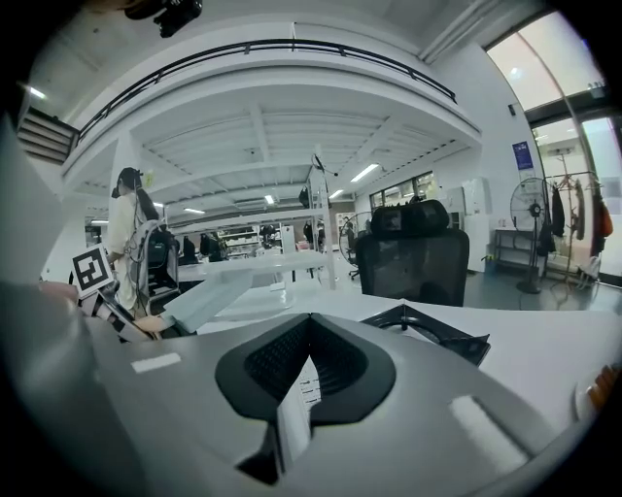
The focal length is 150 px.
Of the point at (388, 174) and the point at (275, 127), the more distant from the viewpoint is the point at (388, 174).
The image puts the point at (361, 153) at a depth of 9.0 feet.
The point at (231, 210) sits 14.6 feet from the camera.
The depth gap between the point at (430, 276) and the farther point at (433, 180) is 7.6 feet.
distance from the point at (430, 276) to the point at (261, 202) is roughly 15.4 feet
The Euclidean distance from the point at (231, 210) to the point at (275, 127) measures 11.3 feet.
